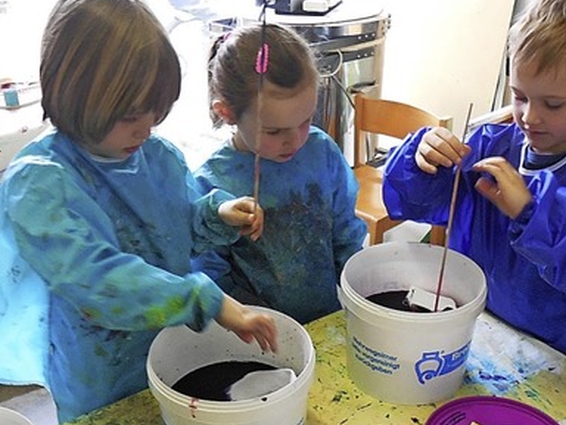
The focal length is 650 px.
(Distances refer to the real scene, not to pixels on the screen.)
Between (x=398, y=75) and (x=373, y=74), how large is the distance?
1.61 feet

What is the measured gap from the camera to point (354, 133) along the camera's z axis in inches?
93.1

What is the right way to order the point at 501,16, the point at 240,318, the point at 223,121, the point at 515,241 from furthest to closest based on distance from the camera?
the point at 501,16
the point at 223,121
the point at 515,241
the point at 240,318

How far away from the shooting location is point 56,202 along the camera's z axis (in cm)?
82

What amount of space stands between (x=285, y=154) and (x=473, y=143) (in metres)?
0.36

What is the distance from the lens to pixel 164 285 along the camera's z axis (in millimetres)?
764

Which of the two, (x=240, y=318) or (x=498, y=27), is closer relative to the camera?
(x=240, y=318)

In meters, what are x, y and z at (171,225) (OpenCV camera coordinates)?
(-0.18, 0.02, 1.04)

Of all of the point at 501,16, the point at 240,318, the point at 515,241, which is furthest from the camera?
the point at 501,16

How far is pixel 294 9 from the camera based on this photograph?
227cm

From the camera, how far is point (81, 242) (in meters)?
0.78

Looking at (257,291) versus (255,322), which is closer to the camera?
(255,322)

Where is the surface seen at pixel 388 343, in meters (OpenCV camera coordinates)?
(0.14, 0.18, 0.87)

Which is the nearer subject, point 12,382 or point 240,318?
point 240,318

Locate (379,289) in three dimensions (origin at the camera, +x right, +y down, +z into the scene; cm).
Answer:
(16, 13, 105)

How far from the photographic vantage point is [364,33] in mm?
2244

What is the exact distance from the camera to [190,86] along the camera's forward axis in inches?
101

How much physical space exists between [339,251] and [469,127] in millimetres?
346

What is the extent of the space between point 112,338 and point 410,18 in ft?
7.14

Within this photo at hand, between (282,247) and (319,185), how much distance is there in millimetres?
137

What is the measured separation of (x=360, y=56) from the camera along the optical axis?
2313 mm

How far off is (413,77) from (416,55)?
9 centimetres

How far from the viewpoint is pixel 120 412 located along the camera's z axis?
0.90m
